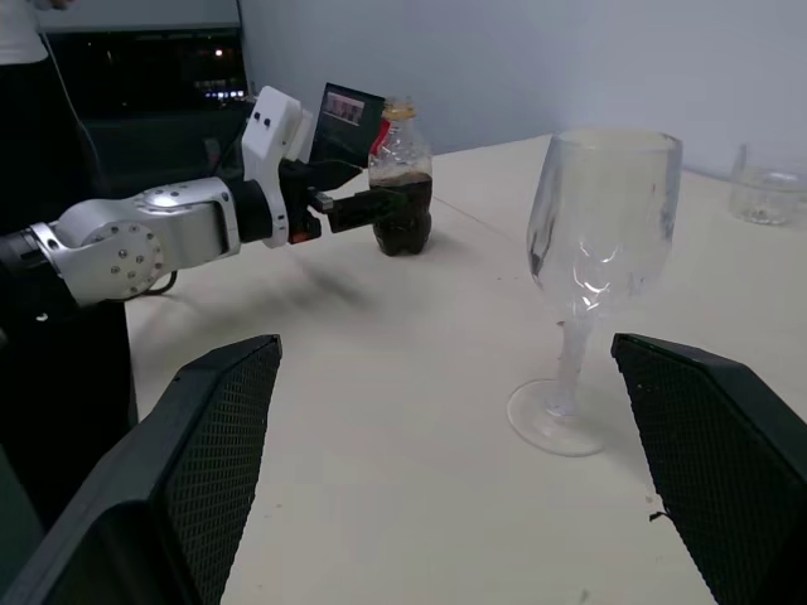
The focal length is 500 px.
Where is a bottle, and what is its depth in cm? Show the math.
Position in the image: (399, 163)
Edge pixels: (400, 102), (400, 252)
Size in the image = 252 - 102 = 150 px
Real size ≈ 14.4 cm
Depth = focal length * real size / size in the image = 500 * 14.4 / 150 = 48.0 cm
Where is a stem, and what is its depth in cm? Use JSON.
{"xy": [561, 403], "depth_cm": 31.6}
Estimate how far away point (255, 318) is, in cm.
41.8
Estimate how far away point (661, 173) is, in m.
0.212
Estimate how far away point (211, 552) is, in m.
0.066
